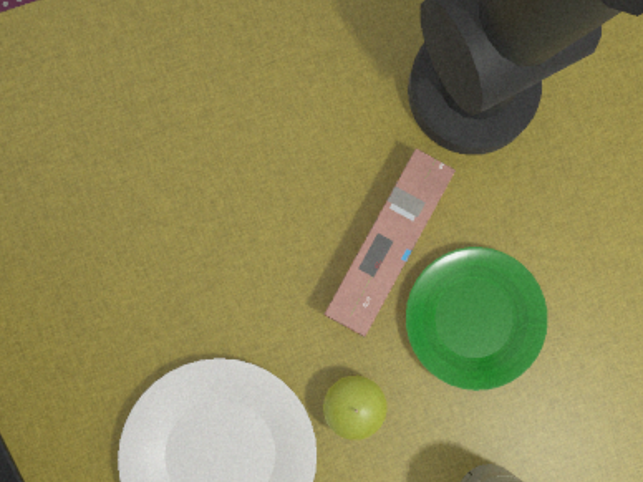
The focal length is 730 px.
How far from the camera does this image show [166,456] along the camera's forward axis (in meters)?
0.715

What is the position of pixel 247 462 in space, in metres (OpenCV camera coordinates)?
(-0.073, 0.220, 0.713)

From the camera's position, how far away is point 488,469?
682mm

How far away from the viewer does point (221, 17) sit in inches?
30.65

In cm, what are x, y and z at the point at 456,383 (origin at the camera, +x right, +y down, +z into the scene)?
(13.4, 14.2, 70.6)

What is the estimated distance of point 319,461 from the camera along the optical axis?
2.349 ft

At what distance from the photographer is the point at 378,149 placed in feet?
2.486

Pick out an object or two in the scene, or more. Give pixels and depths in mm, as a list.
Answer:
- plate (217, 457): 714 mm

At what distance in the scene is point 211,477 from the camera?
712mm

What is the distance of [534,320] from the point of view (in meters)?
0.718

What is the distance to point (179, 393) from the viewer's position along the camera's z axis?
0.716m
